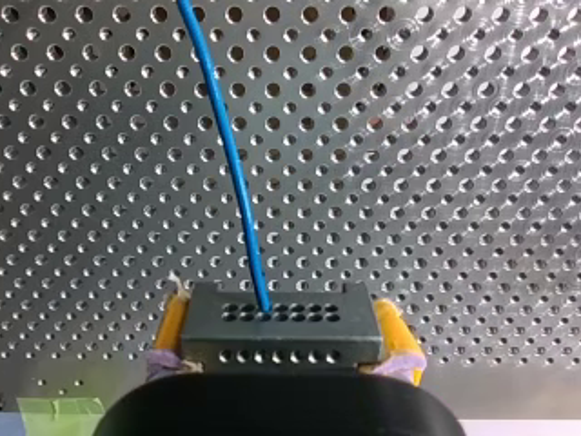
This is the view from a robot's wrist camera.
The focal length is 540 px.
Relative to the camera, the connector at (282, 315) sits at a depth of 11 centimetres.
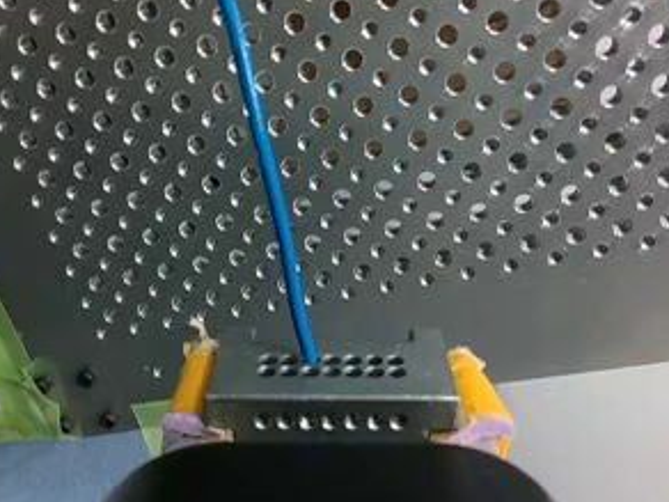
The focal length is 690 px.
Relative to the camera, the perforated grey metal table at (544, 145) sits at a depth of 29 centimetres.
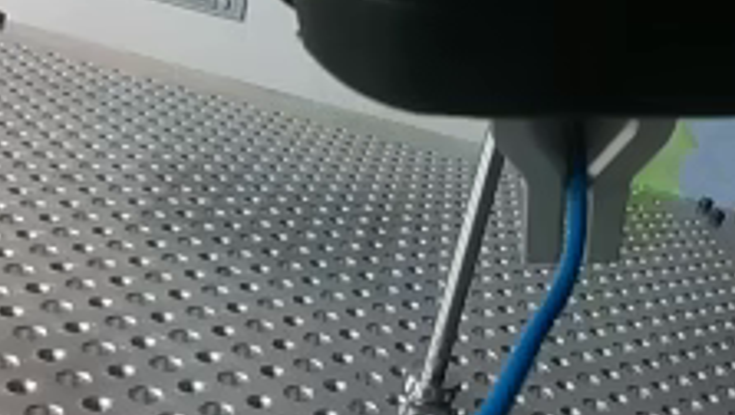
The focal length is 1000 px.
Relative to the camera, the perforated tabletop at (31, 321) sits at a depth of 32 centimetres.
